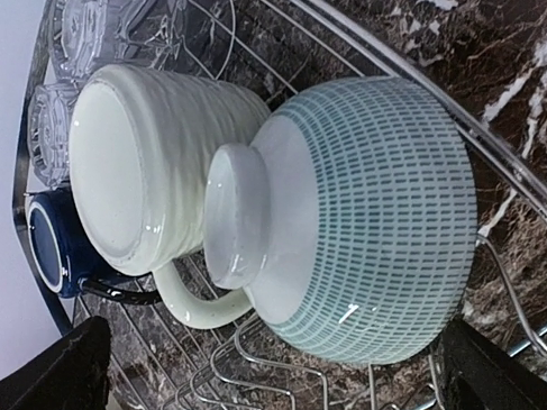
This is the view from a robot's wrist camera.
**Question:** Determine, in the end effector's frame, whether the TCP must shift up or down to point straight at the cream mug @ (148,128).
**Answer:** For pointing at the cream mug @ (148,128), the required vertical shift in the end effector's frame is up.

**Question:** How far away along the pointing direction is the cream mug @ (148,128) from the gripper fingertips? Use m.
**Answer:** Along where the gripper points, the separation between its tips and the cream mug @ (148,128) is 0.069 m.

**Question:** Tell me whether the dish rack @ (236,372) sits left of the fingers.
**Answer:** Yes

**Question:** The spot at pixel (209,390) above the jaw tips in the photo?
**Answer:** No.

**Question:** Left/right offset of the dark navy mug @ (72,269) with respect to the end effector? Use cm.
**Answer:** For the fingers to line up with the dark navy mug @ (72,269), the hand should shift 13.8 cm to the left.

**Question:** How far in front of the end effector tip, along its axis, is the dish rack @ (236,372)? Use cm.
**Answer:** Projected onto the approach axis, the distance from the fingertips to the dish rack @ (236,372) comes to 12.1 cm.

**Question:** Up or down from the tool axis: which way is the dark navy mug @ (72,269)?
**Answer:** In gripper coordinates, pointing straight at the dark navy mug @ (72,269) requires the gripper to move down.

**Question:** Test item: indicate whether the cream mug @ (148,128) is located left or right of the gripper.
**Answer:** The cream mug @ (148,128) is positioned to the gripper's left.

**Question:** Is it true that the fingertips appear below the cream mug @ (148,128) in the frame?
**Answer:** Yes.

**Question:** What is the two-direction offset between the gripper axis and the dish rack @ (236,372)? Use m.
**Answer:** To line the gripper up with the dish rack @ (236,372) in its own frame, it should move 0.034 m to the left and 0.212 m down.

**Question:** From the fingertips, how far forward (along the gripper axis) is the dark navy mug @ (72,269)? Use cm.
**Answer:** The remaining forward travel before the fingers are even with the dark navy mug @ (72,269) is 10.9 cm.

